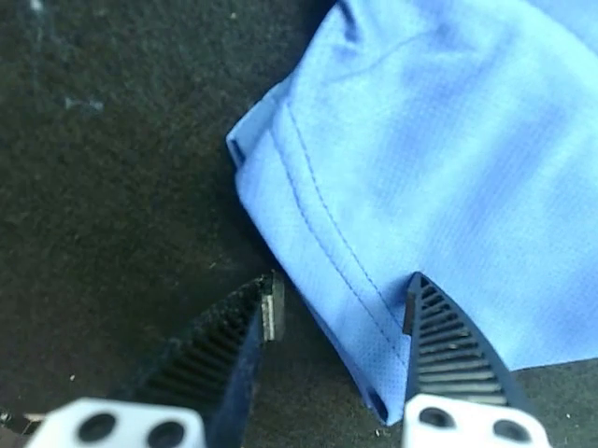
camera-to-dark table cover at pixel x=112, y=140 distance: 11.4 centimetres
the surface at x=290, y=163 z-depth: 11.4 centimetres
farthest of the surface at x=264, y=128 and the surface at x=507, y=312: The surface at x=507, y=312
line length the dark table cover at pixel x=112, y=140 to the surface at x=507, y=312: 12.8 centimetres
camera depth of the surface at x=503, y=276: 12.9 centimetres
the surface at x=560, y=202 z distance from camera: 11.8 centimetres
